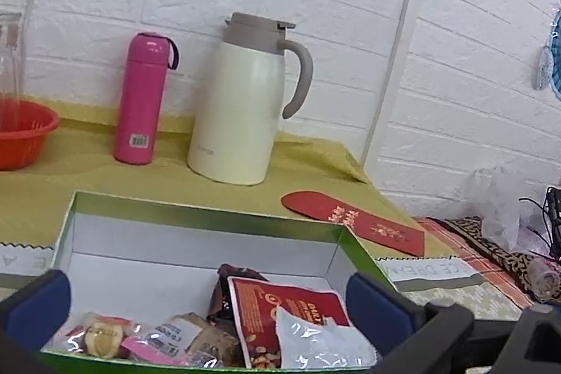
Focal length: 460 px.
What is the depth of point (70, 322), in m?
0.337
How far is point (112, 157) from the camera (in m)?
0.708
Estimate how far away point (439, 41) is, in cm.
84.9
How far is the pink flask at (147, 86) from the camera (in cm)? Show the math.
True span ≈ 19.9 cm
Opposite edges: (136, 164), (156, 34)
Span in pixels = √((156 − 136)² + (164 − 34)²) = 132 px
Depth = focal length × true span / span in pixels = 460 × 19.9 / 132 = 69.3 cm
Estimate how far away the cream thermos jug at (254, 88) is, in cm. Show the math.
True span ≈ 26.2 cm
Opposite edges: (219, 181), (281, 21)
Span in pixels = √((281 − 219)² + (181 − 21)²) = 172 px
Depth = focal length × true span / span in pixels = 460 × 26.2 / 172 = 70.1 cm
